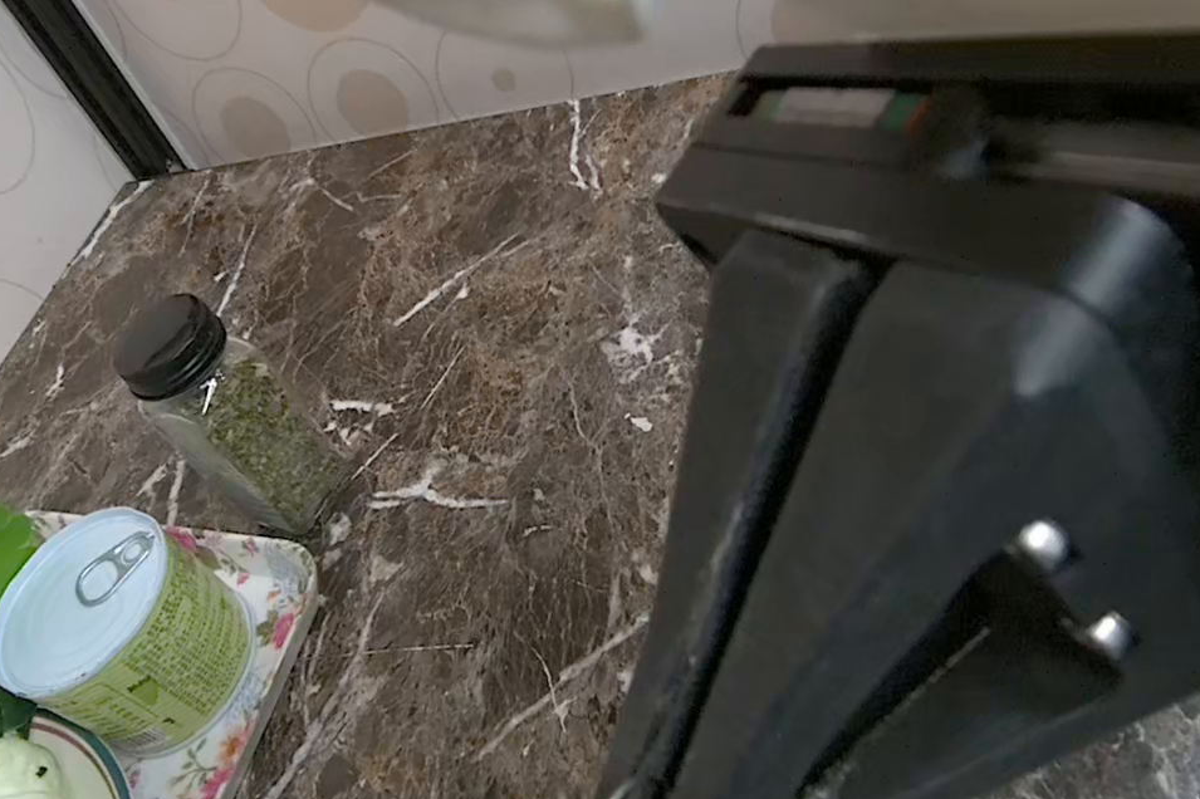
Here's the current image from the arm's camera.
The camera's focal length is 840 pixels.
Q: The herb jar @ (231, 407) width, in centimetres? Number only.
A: 5.6
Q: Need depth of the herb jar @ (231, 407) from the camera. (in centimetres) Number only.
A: 34.4
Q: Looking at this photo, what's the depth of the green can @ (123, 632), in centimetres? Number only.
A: 30.5
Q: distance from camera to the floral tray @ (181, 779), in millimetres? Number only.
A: 334
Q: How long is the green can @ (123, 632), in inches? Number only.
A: 3.7
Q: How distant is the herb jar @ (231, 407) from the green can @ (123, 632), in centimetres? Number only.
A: 9.1
